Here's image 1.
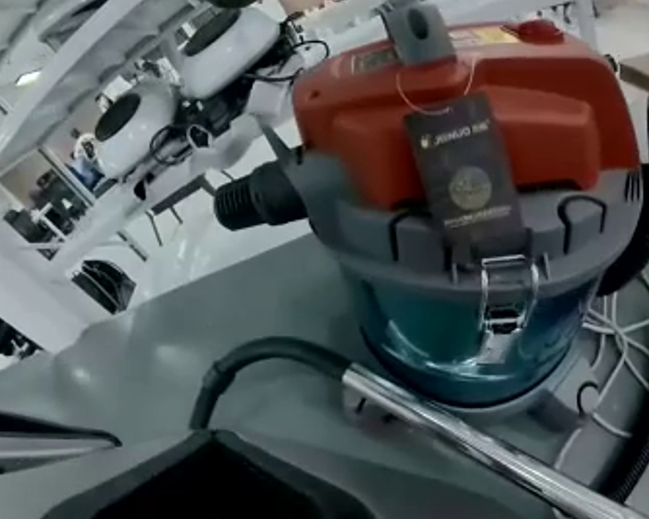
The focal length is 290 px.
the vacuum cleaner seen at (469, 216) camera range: 184 mm
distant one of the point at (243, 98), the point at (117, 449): the point at (243, 98)
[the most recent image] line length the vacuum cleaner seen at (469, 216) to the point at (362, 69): 135 mm
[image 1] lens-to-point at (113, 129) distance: 640 mm
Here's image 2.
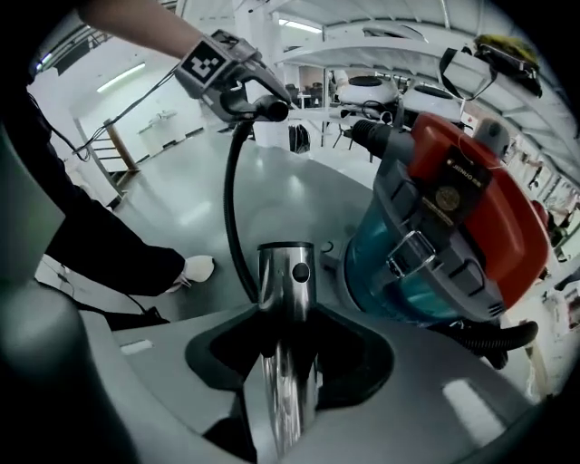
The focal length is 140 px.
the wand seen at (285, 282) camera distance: 94 mm
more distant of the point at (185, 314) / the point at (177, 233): the point at (177, 233)
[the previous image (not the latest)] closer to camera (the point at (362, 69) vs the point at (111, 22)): the point at (362, 69)
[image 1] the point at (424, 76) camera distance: 176 mm
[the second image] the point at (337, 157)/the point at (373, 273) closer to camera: the point at (373, 273)
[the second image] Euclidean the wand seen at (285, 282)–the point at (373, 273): 217 mm
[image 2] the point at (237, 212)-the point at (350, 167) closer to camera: the point at (237, 212)
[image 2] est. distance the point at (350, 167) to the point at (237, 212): 1070 mm
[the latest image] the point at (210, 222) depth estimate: 604 mm
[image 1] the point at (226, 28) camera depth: 578 mm
